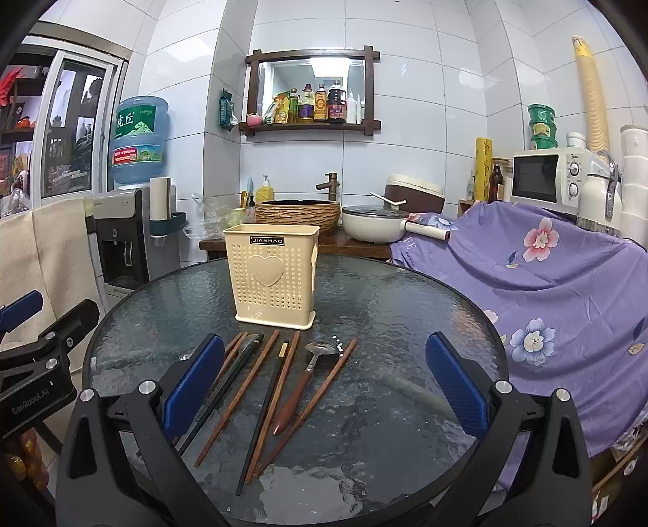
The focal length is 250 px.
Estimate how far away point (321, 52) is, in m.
1.05
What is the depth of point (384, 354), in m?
0.33
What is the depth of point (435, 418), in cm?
21.2
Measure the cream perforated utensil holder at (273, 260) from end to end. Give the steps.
True span ≈ 17.1 cm
Opposite edges: (267, 324), (272, 224)
Span in the image = sqrt((272 - 267)^2 + (324 - 224)^2) = 100 px
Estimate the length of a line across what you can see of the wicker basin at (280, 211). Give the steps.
True span ≈ 35.6 cm
Opposite edges: (255, 213), (338, 217)
Span in the image = sqrt((338 - 255)^2 + (217 - 213)^2) = 83 px
